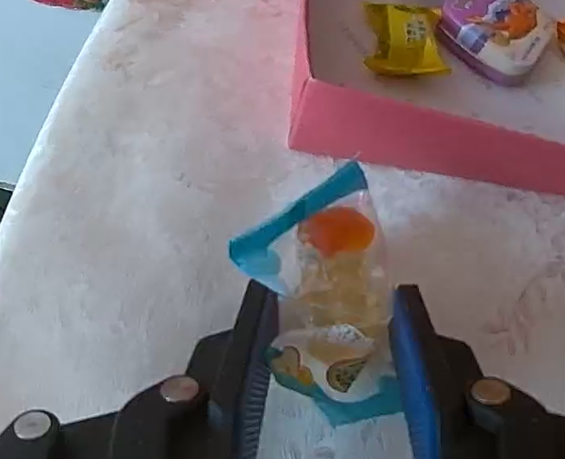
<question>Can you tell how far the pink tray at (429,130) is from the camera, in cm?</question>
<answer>13.8</answer>
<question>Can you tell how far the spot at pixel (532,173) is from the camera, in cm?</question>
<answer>15.4</answer>
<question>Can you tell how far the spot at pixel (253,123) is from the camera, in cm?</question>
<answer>15.8</answer>
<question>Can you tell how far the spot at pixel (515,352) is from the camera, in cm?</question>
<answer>13.7</answer>
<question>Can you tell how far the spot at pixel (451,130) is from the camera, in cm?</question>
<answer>13.7</answer>
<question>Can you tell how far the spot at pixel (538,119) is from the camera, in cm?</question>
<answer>18.3</answer>
